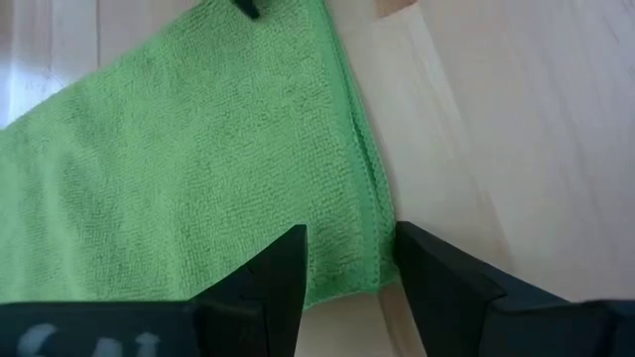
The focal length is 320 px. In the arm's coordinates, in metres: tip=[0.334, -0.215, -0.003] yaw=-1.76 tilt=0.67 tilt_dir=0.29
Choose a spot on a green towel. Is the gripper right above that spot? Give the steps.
Green towel: pixel (201, 149)
Going straight down, the gripper lands at: (352, 238)
Gap right in the picture ≈ -0.068 m
Gap up in the picture ≈ 0.042 m
Picture right, in the arm's axes = (cos(yaw), sin(yaw)) = (cos(-1.76), sin(-1.76)) = (-0.188, -0.982)
Picture up, in the arm's axes = (-sin(yaw), cos(yaw)) = (0.982, -0.188)
Move = gap right * picture right + gap up * picture up = -0.068 * (-0.188, -0.982) + 0.042 * (0.982, -0.188) = (0.054, 0.059) m
Target = tip + move = (0.334, -0.215) + (0.054, 0.059) = (0.388, -0.156) m
Distance to move = sqrt(0.054^2 + 0.059^2) = 0.080 m
Lined up (within 0.02 m)? 0.080 >= 0.02, so no
